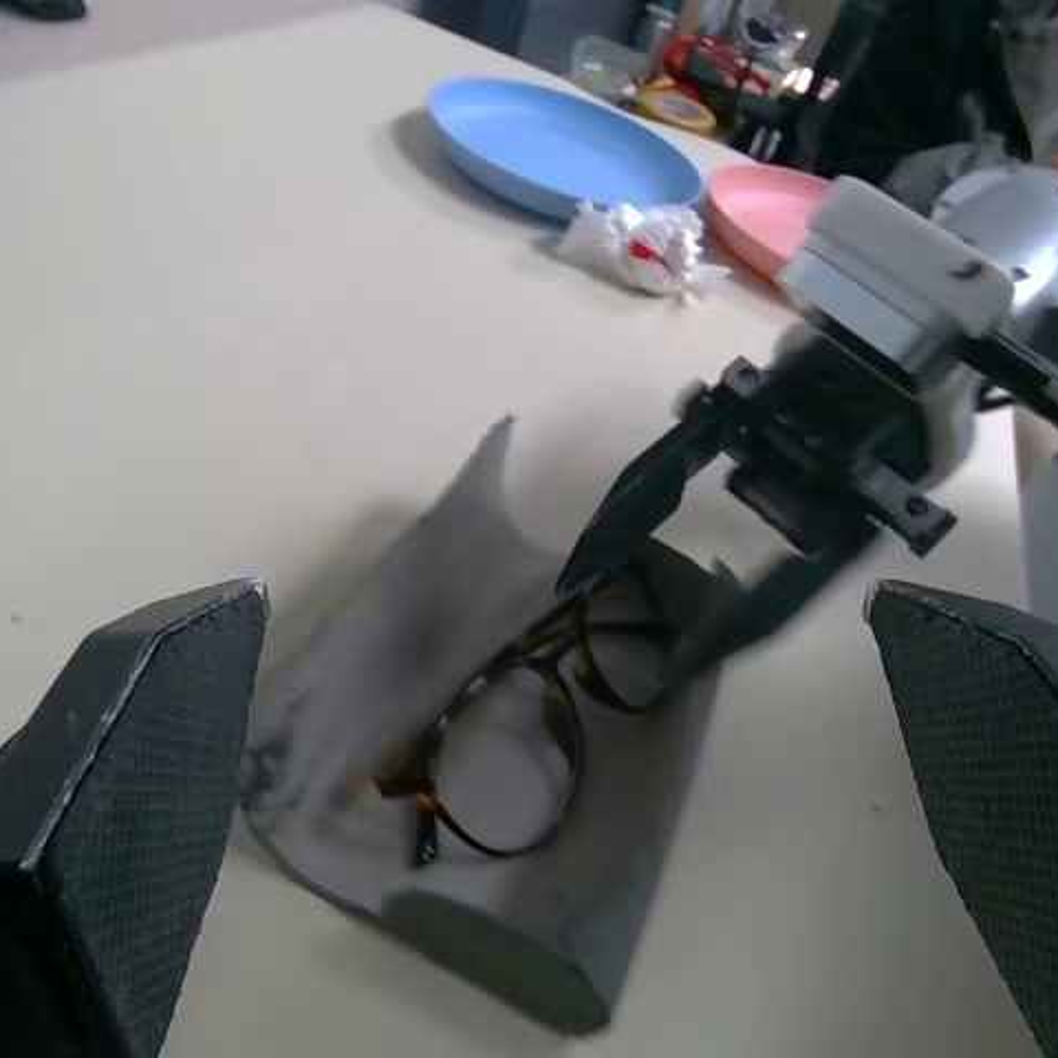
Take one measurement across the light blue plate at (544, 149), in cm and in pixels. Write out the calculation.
Real size ≈ 18.9 cm
Edges: (430, 112), (696, 200)
Size in the image = √((696 − 430)² + (200 − 112)²) = 280 px
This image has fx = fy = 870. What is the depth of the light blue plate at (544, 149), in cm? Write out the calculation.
Distance = focal length × real size / size in the image = 870 × 18.9 / 280 = 58.7 cm
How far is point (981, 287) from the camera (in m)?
0.198
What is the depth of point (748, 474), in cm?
26.4
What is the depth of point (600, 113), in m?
0.664
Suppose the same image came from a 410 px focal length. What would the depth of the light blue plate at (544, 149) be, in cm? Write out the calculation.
Distance = focal length × real size / size in the image = 410 × 18.9 / 280 = 27.7 cm
